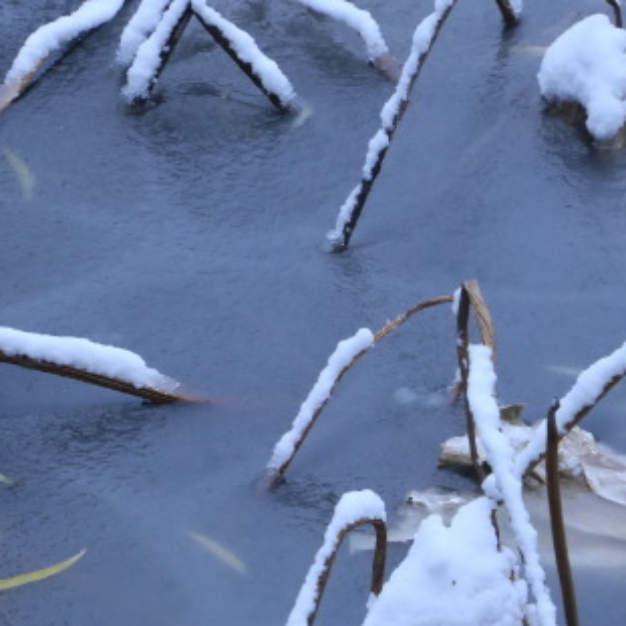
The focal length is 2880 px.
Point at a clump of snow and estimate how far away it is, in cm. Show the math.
Location: (592, 75)
Edges: (576, 23), (612, 139)
Size in pixels = √((612 - 576)² + (139 - 23)²) = 121 px
Physical size ≈ 9.2 cm
Distance from the camera = focal length × physical size / size in pixels = 2880 × 9.2 / 121 = 219.0 cm
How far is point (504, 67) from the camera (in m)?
2.275
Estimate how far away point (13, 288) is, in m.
2.116
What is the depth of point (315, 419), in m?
1.937
